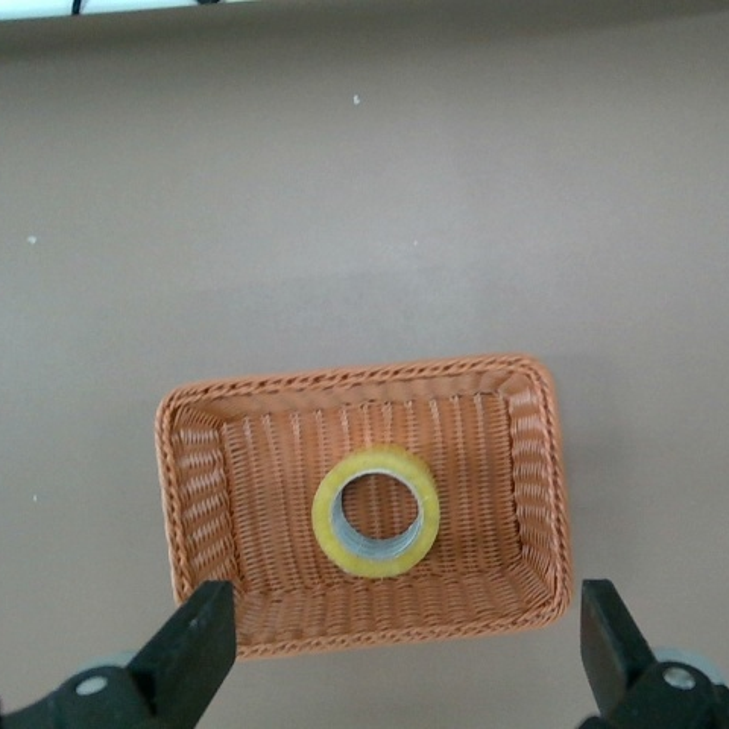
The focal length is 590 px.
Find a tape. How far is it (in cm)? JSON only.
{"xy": [378, 564], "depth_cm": 52.3}
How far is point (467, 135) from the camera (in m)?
0.57
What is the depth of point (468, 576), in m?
0.57
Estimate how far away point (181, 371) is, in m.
0.56
